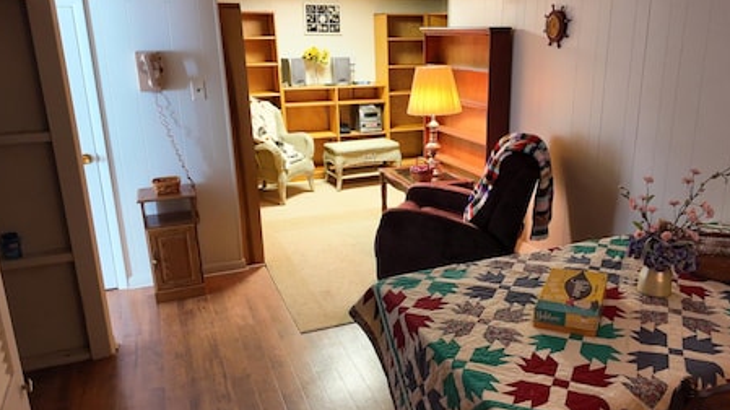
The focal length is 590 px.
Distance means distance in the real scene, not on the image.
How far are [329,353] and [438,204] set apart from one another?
123 cm

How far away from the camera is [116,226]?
406cm

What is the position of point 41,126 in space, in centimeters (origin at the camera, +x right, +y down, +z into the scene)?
(-150, -36, 293)

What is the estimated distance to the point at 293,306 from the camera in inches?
145

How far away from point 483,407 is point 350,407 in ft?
4.43

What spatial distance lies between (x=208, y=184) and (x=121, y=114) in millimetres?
680

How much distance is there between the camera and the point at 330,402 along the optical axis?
8.77ft

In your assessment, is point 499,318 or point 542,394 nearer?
point 542,394

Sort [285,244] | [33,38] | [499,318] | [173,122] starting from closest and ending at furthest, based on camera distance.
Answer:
[499,318], [33,38], [173,122], [285,244]

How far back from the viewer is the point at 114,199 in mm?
4016

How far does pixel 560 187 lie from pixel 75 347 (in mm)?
2922

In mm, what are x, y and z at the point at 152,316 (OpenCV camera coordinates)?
(-1269, 672, 3673)

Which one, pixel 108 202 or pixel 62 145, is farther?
pixel 108 202

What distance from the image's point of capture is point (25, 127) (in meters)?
2.91

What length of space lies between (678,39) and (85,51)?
10.9ft

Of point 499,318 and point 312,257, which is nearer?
point 499,318

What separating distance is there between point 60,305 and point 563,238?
2902 mm

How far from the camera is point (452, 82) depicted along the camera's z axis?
4.37 m

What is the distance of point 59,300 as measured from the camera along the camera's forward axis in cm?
312

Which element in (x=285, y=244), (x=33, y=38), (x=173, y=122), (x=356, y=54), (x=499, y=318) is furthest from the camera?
(x=356, y=54)

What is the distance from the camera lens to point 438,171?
451 centimetres

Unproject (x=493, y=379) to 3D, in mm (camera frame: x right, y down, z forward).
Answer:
(326, 443, 1462)

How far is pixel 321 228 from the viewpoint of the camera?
16.9 ft
